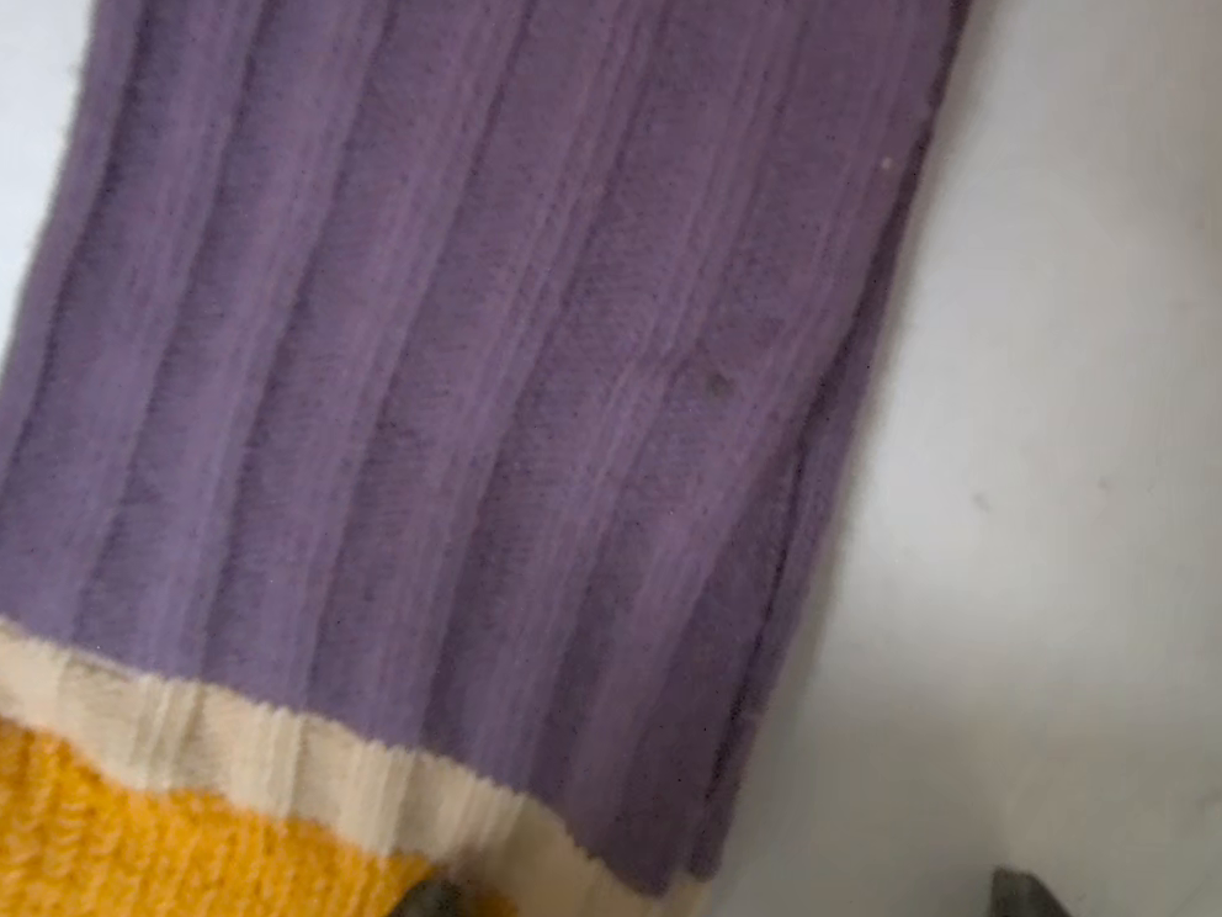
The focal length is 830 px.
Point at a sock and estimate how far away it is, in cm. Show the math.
Position in the image: (392, 503)
Opposite edges: (19, 314), (832, 502)
Size in the image = √((832 - 19)² + (502 - 314)²) = 834 px
Physical size ≈ 9.0 cm
Depth = focal length × physical size / size in the image = 830 × 9.0 / 834 = 9.0 cm
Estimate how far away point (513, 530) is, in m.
0.088
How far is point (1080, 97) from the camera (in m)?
0.087
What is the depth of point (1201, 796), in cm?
9.5
